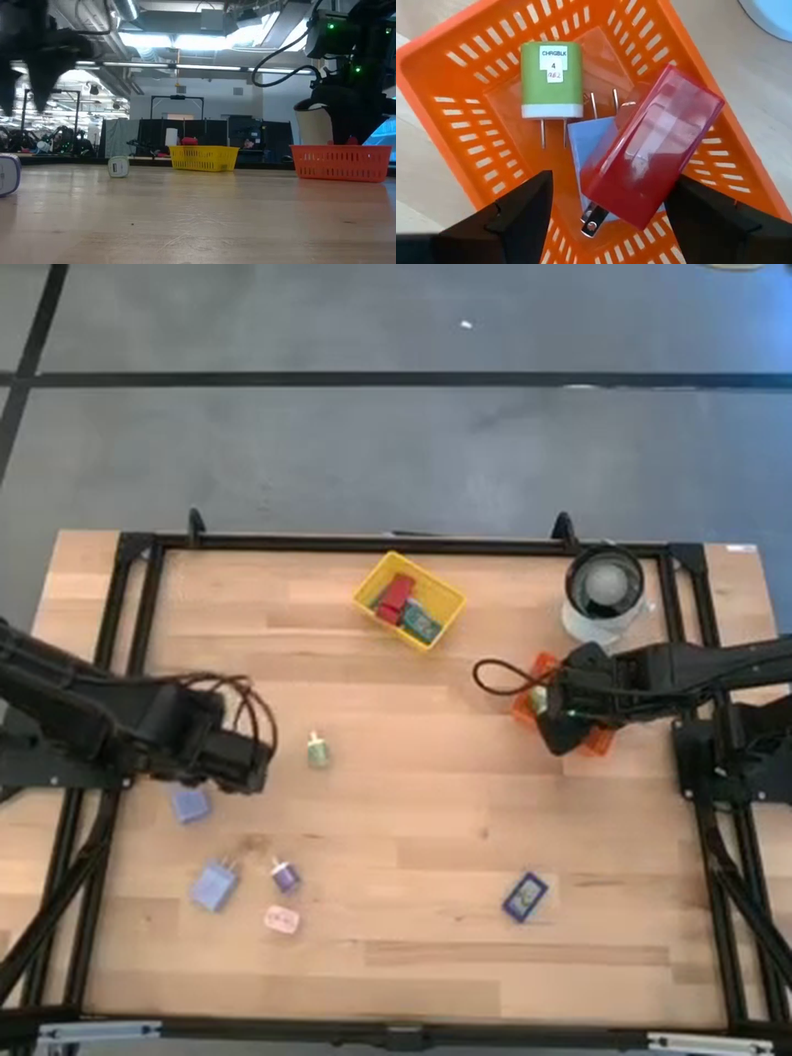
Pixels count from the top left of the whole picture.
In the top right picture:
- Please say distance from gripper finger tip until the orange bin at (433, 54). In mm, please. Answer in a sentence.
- Measured from the fingertips, the orange bin at (433, 54) is 94 mm away.
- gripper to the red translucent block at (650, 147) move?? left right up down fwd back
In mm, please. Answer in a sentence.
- Relative to the gripper's fingertips, the red translucent block at (650, 147) is positioned 11 mm to the right, 22 mm up and 15 mm back.
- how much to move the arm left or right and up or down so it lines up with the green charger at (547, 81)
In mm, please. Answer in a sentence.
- Aligning the claw with the green charger at (547, 81) in the gripper frame takes 30 mm to the left and 38 mm up.
